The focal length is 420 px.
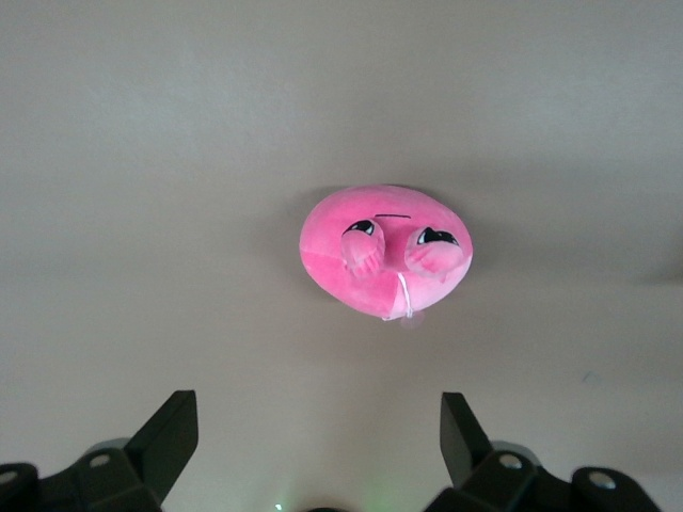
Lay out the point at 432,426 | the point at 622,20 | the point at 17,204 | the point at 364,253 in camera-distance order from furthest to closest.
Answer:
the point at 432,426 > the point at 17,204 > the point at 622,20 > the point at 364,253

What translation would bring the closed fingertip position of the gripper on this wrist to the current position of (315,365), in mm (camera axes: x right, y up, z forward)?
(-32, -90, 436)

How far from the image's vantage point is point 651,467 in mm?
643

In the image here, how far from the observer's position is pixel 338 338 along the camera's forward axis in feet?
1.925

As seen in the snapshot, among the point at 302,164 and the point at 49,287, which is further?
the point at 49,287

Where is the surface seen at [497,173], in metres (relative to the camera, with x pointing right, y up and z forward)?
(0.192, 0.110, 0.519)

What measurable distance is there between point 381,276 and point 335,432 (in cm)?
33.6

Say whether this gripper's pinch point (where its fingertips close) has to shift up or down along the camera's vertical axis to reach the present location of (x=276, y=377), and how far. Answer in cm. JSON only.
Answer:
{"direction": "down", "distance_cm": 10.9}

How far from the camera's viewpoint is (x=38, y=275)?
0.563 meters

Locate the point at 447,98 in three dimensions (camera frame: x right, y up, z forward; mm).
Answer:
(123, 194, 494)

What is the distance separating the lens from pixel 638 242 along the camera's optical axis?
0.542 m

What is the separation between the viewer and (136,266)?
0.558m

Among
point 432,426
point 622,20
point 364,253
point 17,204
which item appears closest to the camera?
point 364,253

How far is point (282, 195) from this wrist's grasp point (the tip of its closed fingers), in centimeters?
39.9

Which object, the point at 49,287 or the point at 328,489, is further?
the point at 328,489

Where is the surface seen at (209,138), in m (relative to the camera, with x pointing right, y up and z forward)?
(-0.167, 0.151, 0.509)

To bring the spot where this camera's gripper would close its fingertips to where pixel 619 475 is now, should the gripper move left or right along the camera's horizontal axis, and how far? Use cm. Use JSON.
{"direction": "right", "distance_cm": 7.7}

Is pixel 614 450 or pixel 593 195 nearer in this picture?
pixel 593 195

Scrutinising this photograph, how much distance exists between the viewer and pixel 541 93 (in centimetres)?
49.1

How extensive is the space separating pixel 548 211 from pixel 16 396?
0.809m

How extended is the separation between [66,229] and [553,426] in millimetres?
751

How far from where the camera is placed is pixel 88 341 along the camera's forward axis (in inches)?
23.32

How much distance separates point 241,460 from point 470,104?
614mm

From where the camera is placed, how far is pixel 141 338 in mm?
590

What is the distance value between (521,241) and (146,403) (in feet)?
1.934

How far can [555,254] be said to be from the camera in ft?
1.798

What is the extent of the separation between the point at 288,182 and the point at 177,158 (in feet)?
0.466
